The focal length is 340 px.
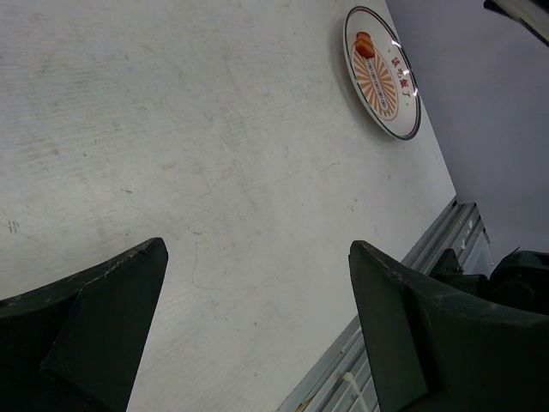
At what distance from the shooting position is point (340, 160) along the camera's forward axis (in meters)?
0.40

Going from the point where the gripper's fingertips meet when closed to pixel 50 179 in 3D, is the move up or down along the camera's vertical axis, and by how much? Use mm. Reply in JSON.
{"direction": "up", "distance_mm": 34}

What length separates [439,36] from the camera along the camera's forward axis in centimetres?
61.0

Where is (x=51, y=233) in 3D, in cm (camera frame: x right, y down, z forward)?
(-12.3, 1.4, 18.9)

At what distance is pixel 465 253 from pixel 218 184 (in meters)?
0.53

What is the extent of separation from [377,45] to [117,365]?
0.56 m

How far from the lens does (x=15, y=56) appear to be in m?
0.19

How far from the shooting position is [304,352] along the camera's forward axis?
11.81 inches

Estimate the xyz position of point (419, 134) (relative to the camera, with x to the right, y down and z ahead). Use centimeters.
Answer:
(26.0, -12.9, 57.6)

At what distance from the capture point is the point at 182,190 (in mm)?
251

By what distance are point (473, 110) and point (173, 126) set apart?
1.952 ft

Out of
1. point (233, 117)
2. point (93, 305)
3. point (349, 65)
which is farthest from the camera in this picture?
point (349, 65)

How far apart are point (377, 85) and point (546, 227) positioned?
43.9cm

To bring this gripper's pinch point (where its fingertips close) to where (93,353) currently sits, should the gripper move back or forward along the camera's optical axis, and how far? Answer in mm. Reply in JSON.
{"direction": "back", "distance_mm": 59}

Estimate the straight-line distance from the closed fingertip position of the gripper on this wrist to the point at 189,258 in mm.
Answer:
109

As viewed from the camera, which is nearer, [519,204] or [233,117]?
[233,117]

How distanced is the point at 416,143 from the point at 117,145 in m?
0.49

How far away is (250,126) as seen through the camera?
0.31 m

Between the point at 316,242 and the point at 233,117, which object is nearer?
the point at 233,117

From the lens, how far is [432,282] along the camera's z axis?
0.306 feet

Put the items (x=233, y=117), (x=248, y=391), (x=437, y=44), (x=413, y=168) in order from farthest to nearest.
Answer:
(x=437, y=44) > (x=413, y=168) > (x=233, y=117) > (x=248, y=391)

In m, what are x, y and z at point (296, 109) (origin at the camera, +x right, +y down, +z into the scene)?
(0.030, -0.107, 0.362)

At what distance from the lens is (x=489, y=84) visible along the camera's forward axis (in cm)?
59.2

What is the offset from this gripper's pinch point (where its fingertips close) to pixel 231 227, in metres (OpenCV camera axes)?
(-0.025, -0.002, 0.124)

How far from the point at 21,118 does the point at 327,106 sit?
1.015 feet

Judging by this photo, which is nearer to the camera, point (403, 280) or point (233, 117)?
point (403, 280)

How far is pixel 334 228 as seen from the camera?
0.36 metres
